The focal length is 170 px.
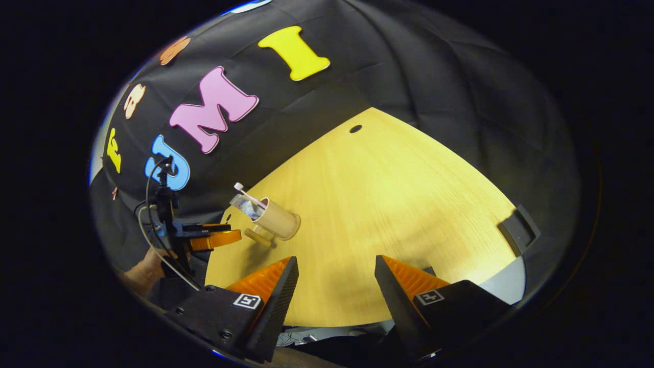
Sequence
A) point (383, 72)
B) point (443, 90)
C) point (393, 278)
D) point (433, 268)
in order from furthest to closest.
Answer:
point (383, 72), point (443, 90), point (433, 268), point (393, 278)

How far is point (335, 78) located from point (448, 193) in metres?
0.62

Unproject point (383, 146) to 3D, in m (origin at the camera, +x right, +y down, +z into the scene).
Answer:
(0.152, -0.130, 0.419)

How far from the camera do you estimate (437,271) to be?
0.16m

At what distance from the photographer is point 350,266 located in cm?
25.5

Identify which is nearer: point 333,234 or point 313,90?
point 333,234

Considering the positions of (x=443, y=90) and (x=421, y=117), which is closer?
(x=443, y=90)

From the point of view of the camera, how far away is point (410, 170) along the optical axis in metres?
0.31

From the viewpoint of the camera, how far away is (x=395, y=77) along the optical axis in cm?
48.3

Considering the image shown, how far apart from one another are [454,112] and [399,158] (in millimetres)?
375

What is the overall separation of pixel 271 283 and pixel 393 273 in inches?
3.55

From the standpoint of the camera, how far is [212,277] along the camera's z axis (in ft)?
1.81

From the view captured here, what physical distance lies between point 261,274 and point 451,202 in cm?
27.8

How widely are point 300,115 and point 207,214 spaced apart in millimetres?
897

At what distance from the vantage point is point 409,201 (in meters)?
0.27

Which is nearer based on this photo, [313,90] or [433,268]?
[433,268]

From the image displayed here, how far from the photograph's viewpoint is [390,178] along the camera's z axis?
1.096ft

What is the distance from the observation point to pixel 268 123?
0.61m

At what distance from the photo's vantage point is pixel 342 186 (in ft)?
1.36

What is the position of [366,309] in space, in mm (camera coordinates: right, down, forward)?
(58, 208, 179)

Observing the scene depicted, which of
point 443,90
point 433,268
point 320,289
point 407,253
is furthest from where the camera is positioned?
point 443,90

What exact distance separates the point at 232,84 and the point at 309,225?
0.65m

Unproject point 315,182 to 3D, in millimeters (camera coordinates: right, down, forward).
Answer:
(-39, -21, 508)
